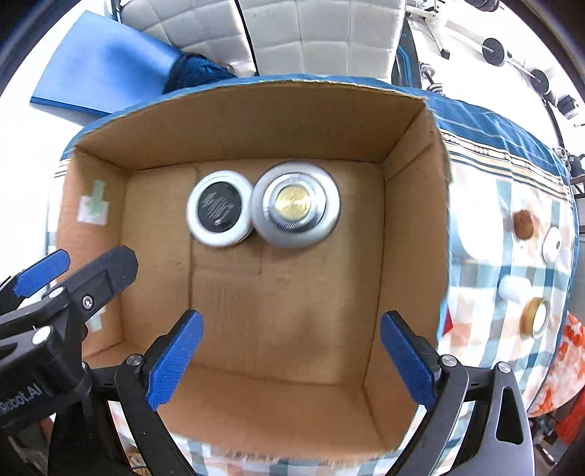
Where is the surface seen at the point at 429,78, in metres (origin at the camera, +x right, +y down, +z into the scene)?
(0.779, -0.947, 0.801)

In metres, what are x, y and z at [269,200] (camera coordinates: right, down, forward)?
(-0.015, -0.036, 0.166)

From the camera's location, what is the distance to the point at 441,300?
0.10 m

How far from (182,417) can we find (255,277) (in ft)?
0.51

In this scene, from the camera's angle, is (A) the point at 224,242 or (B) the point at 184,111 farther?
(A) the point at 224,242

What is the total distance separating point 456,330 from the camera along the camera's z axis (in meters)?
0.20

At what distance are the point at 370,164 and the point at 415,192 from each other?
0.267 ft

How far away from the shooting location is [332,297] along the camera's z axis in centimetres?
21.6

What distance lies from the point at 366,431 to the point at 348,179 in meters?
0.23

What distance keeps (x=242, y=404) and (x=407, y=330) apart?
170mm

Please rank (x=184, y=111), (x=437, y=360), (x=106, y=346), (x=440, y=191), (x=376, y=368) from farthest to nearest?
(x=106, y=346)
(x=376, y=368)
(x=184, y=111)
(x=440, y=191)
(x=437, y=360)

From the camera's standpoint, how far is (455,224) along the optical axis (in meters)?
0.19

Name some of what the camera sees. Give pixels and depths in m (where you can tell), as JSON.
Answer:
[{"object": "silver round push light", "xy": [295, 204], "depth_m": 0.164}, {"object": "gold-rimmed lid", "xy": [535, 318]}, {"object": "open cardboard box", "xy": [255, 121], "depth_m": 0.157}, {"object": "white cylinder", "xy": [515, 289]}]

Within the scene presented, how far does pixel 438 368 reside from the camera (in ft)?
0.20

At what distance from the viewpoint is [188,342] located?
94mm

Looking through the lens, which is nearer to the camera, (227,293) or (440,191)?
(440,191)

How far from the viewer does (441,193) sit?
0.11m

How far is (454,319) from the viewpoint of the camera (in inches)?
8.07
